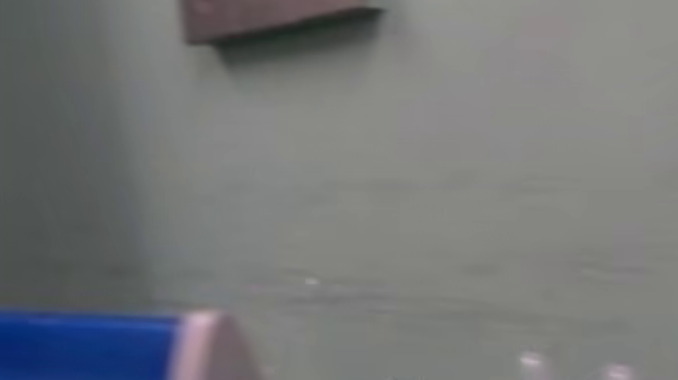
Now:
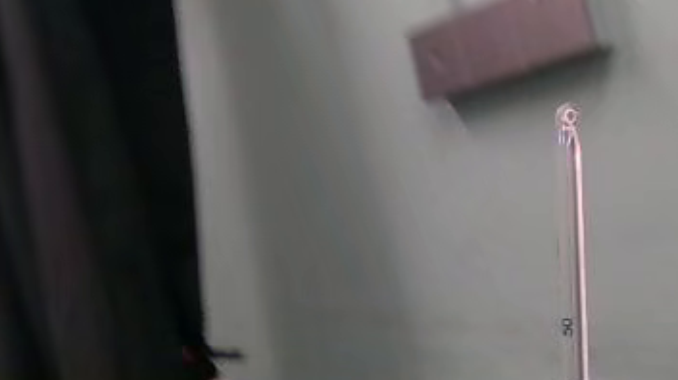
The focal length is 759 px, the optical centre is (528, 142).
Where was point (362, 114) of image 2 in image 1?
[116, 53]
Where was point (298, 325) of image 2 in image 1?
[16, 278]
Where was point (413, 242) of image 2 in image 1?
[161, 191]
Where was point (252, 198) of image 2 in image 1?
out of view
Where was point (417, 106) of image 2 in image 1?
[179, 49]
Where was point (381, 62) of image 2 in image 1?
[143, 1]
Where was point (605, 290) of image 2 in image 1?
[353, 243]
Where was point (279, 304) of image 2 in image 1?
out of view
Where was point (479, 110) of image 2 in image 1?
[244, 58]
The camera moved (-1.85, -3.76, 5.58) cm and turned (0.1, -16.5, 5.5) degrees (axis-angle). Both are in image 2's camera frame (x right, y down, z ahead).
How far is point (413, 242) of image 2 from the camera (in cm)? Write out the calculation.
In image 1: (161, 191)
Lens distortion: small
Without the rotation = (161, 191) rotated by (-0.1, 16.5, -5.5) degrees = (409, 210)
Parallax in y = 210 - 242 = -32 px
Pixels from centre = 210 - 142 = 68 px
Depth = (focal length * move down - pixels from centre * move ahead) / parallax = (759 * (-3.76) - 68 * 5.58) / (-32) = (-2853.84 - 379.44) / (-32) = -3233.28 / (-32) = 101.0 cm
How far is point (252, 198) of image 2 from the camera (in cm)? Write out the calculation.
In image 1: out of view, so can't triangulate
Depth: about 127.6 cm
